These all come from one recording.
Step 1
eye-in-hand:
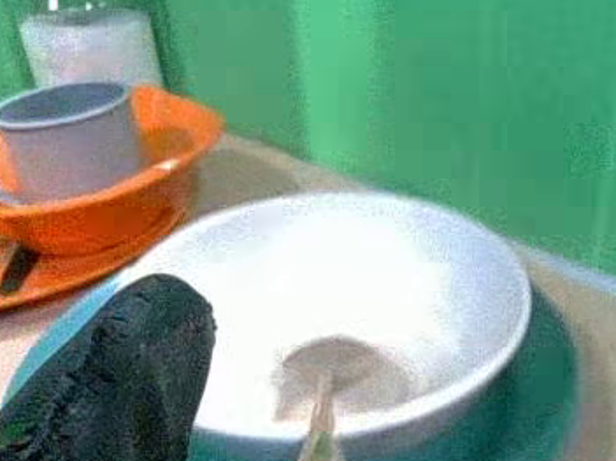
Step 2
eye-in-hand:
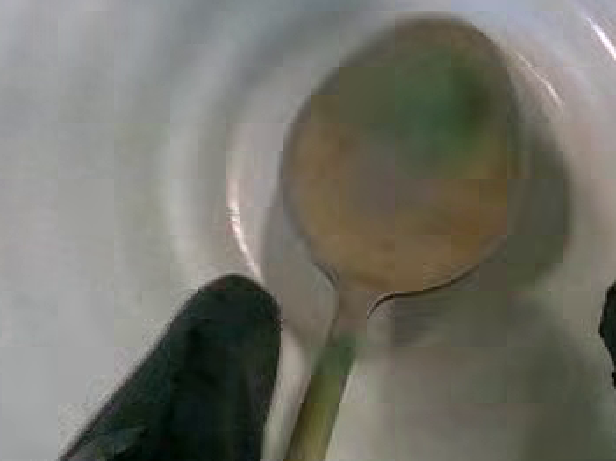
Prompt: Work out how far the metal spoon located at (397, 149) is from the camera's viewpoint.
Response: 4.6 in

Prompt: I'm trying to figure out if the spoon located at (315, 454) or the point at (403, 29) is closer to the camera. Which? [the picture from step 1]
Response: the spoon located at (315, 454)

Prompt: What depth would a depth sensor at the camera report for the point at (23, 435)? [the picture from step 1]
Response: 2.5 in

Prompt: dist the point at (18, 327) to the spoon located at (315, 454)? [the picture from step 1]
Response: 9.2 in

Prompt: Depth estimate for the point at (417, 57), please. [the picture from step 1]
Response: 15.9 in

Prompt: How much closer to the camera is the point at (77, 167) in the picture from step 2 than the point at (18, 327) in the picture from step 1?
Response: 10.0 in

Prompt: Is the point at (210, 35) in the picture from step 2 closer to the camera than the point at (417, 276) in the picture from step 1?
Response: yes

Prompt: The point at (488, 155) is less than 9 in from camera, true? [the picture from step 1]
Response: no

